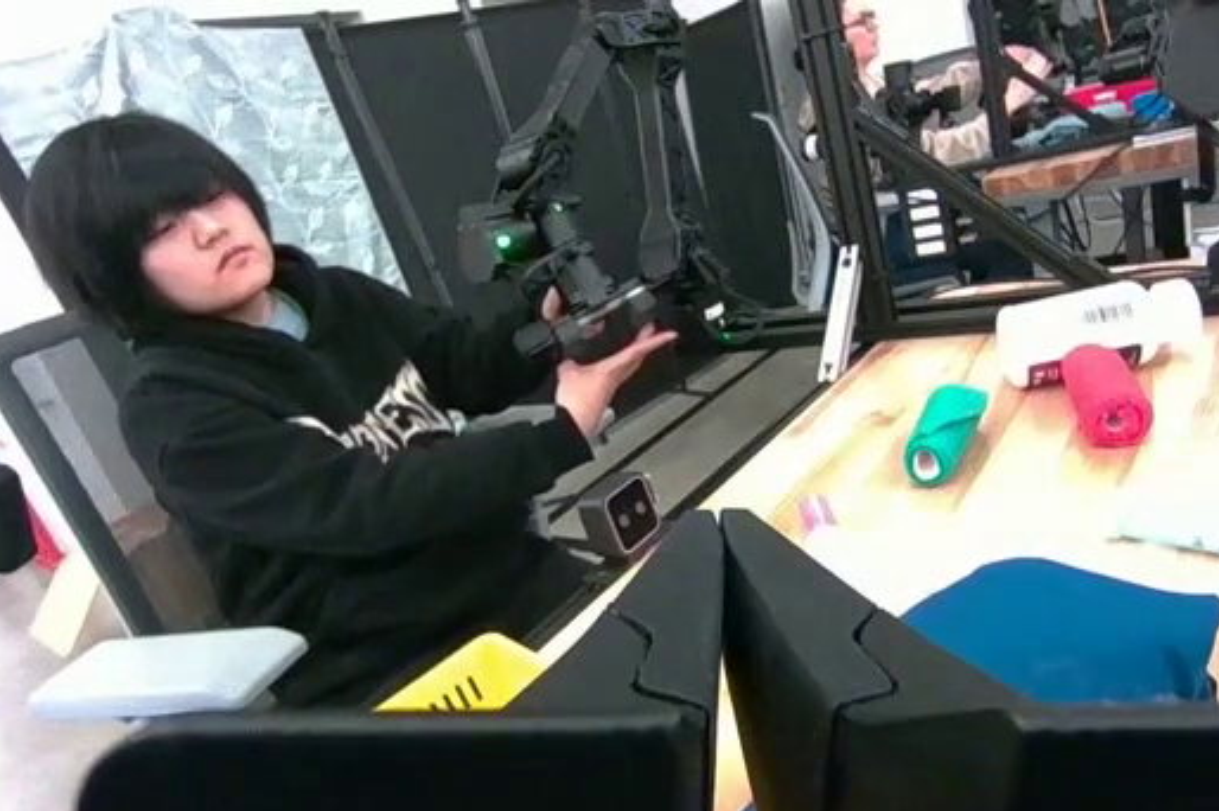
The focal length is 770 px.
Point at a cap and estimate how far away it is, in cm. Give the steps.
Position in the image: (1175, 297)
Edge pixels: (1171, 281), (1182, 342)
Span in the image = √((1182 - 1171)² + (342 - 281)²) = 62 px
Real span ≈ 4.8 cm
Distance from the camera = focal length × real span / span in the image = 770 × 4.8 / 62 = 59.6 cm
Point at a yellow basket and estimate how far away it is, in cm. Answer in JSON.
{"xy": [489, 667], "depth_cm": 37.1}
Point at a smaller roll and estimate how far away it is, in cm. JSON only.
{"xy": [1113, 404], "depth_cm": 50.3}
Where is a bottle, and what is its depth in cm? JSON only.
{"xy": [1118, 316], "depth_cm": 58.3}
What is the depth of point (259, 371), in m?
0.725
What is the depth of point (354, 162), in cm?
240.8
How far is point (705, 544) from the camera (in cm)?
9.2
